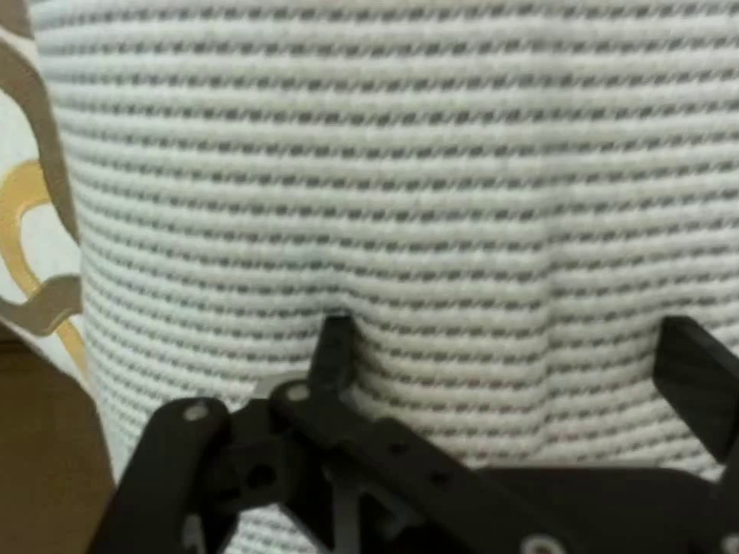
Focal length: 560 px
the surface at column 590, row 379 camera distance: 6.1 in.
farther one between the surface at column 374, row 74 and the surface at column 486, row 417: The surface at column 486, row 417.
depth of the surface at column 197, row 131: 5.7 in.
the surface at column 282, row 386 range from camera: 4.6 in.
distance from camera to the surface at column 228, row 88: 5.5 in.
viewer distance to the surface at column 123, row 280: 6.8 in.
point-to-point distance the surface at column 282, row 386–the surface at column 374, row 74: 2.9 in.
